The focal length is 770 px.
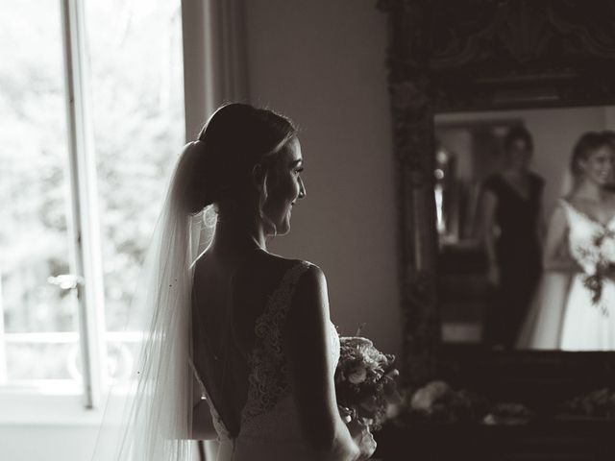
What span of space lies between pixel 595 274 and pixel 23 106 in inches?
117

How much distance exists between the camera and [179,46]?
391 cm

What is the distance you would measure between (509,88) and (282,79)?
3.43 feet

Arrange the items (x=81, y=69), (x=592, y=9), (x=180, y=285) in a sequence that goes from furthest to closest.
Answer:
(x=81, y=69) > (x=592, y=9) > (x=180, y=285)

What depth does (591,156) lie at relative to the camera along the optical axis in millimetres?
3262

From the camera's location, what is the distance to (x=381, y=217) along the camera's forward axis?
3.58 meters

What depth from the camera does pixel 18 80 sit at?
161 inches

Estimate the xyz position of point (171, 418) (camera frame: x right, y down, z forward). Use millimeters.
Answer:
(-342, 472, 1932)

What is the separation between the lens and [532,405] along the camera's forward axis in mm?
3305

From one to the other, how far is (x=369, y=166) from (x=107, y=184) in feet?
4.61

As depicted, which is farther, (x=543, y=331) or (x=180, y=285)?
(x=543, y=331)

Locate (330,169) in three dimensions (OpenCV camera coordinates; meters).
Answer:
(0.11, -0.29, 3.60)

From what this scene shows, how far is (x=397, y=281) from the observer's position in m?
3.57

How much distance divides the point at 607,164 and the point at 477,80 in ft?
2.16

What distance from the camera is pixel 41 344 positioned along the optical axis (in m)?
4.21

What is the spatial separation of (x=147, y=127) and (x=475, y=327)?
76.3 inches

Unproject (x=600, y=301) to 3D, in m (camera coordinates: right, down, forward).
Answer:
(1.24, 0.30, 3.25)

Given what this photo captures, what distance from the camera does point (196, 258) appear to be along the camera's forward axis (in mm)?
1944

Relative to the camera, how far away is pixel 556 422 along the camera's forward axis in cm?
307

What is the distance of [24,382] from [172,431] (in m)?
2.61

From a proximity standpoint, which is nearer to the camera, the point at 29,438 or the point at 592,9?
the point at 592,9

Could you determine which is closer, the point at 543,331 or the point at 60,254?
the point at 543,331

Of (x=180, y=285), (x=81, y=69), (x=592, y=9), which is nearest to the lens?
(x=180, y=285)
